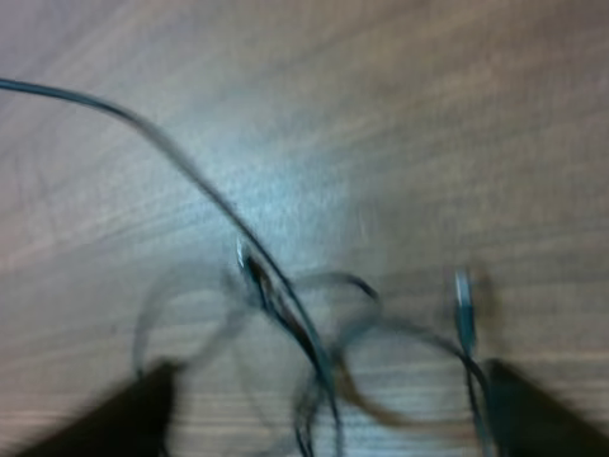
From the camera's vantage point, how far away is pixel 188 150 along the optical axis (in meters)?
0.28

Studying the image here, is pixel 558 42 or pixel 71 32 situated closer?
pixel 558 42

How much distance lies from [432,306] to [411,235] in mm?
36

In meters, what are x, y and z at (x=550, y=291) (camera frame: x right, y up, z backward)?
(0.105, -0.027, -0.168)

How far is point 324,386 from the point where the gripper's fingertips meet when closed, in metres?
0.15

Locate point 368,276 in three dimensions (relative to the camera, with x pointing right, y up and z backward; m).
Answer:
(0.034, -0.025, -0.213)

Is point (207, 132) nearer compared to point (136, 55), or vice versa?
point (207, 132)

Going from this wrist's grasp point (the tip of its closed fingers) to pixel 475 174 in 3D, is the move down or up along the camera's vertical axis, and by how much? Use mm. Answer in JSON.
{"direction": "up", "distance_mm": 59}

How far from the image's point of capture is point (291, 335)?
0.792 feet

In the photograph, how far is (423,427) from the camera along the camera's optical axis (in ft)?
0.66

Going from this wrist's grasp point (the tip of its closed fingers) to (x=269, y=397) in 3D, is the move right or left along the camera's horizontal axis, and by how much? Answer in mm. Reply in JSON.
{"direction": "left", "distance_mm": 28}

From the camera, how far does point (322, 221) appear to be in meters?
0.23

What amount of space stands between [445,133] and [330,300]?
0.10 meters

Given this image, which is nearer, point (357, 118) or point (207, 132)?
point (357, 118)

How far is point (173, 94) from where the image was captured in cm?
28.2

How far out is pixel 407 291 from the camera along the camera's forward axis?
0.20 m

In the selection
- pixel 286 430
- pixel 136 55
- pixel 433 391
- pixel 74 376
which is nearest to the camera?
pixel 433 391

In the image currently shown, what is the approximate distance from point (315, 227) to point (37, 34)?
316 mm

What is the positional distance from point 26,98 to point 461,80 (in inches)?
14.78

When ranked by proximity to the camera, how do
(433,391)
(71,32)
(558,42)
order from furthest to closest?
(71,32) → (433,391) → (558,42)

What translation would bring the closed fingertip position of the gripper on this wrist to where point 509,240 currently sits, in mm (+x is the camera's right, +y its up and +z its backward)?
(84, 29, -81)

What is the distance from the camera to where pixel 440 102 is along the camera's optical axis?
18.8 centimetres

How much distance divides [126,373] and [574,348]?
30.4 centimetres

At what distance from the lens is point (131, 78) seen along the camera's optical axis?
0.996 feet

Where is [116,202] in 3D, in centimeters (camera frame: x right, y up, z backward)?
(-14.1, 2.0, -32.0)

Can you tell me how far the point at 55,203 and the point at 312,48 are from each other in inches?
10.58

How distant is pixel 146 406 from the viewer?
74mm
